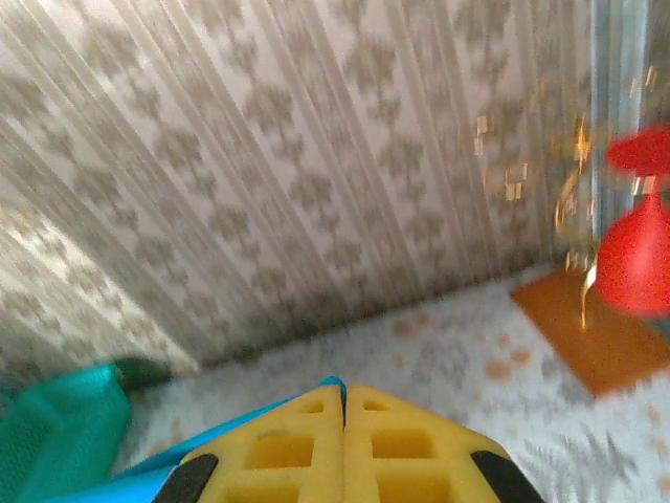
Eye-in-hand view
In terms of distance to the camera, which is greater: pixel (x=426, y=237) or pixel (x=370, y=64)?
In this photo, of pixel (x=426, y=237) and pixel (x=370, y=64), the more distant one is pixel (x=426, y=237).
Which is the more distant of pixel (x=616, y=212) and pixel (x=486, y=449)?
Comparing pixel (x=486, y=449) and pixel (x=616, y=212), the more distant object is pixel (x=616, y=212).
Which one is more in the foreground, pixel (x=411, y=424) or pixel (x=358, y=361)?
Pixel (x=411, y=424) and pixel (x=358, y=361) differ in depth, and the closer of them is pixel (x=411, y=424).
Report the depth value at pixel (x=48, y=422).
The depth at pixel (x=48, y=422) is 86.3 cm.
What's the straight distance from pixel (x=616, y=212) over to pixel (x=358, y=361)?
The distance separating pixel (x=616, y=212) and pixel (x=358, y=361) is roughly 48.3 cm.
